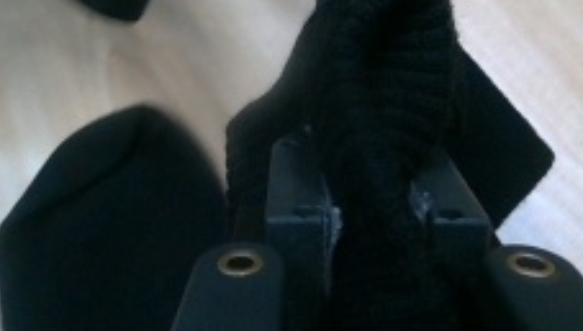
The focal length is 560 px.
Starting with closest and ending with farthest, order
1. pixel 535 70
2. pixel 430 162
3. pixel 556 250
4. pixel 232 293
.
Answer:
pixel 232 293
pixel 430 162
pixel 556 250
pixel 535 70

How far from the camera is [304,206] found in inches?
3.12

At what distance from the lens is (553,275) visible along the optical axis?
6.9cm

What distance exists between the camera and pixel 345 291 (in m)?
0.079

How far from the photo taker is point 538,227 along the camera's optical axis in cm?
18.5

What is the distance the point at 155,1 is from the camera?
0.792 ft

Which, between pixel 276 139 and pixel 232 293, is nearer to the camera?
pixel 232 293

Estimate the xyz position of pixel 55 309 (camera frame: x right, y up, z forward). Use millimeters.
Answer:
(-74, -45, 175)

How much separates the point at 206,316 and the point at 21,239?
0.148 metres

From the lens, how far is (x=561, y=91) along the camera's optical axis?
0.209 m

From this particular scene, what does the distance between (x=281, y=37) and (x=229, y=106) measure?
39mm

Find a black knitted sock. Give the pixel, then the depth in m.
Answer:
(383, 65), 0.095 m

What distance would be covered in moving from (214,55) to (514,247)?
0.172 meters

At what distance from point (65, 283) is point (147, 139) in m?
0.054

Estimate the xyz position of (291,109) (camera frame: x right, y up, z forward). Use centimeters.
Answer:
(0.0, 1.0, 9.8)

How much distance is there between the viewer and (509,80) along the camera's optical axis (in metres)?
0.213

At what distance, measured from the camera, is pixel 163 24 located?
0.773ft
